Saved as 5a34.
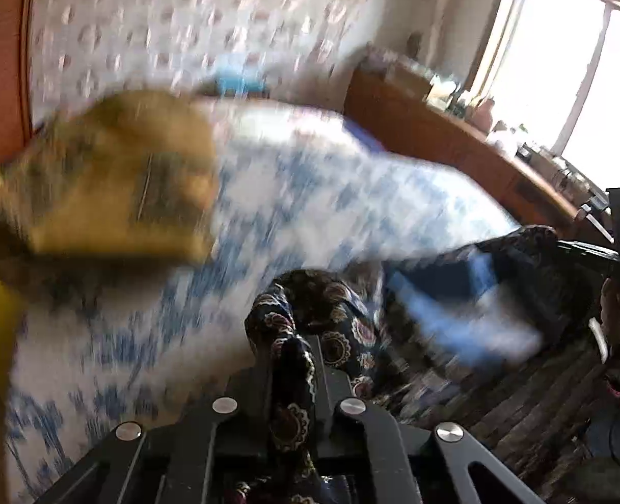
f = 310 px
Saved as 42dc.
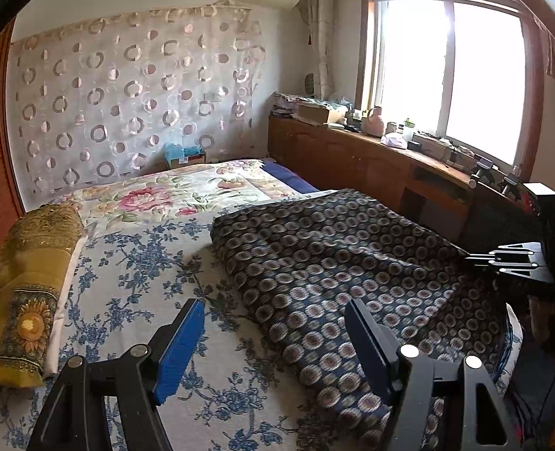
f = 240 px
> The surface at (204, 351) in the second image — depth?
0.18 metres
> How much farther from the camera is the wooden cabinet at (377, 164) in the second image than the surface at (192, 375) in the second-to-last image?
1.24 metres
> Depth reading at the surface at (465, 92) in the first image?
1.70 metres
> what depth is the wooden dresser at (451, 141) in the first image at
1.54 metres
